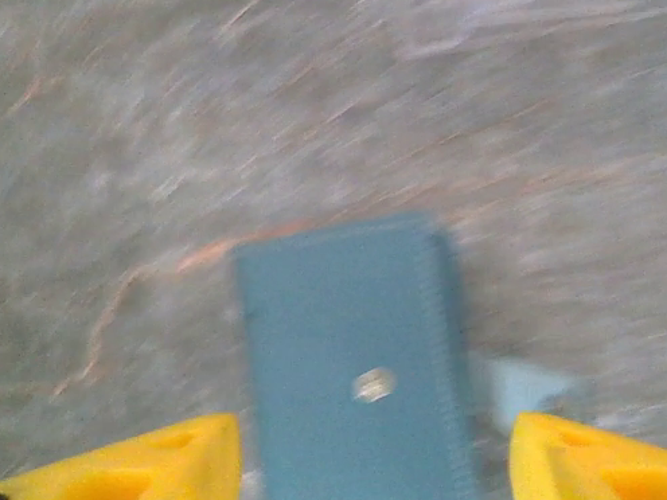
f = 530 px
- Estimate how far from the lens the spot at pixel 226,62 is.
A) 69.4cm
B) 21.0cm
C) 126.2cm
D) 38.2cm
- B
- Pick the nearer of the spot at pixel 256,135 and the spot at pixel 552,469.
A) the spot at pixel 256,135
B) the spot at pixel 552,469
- B
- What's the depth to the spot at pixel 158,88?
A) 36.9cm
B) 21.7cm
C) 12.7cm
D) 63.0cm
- B
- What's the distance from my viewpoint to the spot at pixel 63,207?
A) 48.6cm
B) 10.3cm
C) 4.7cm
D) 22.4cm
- D
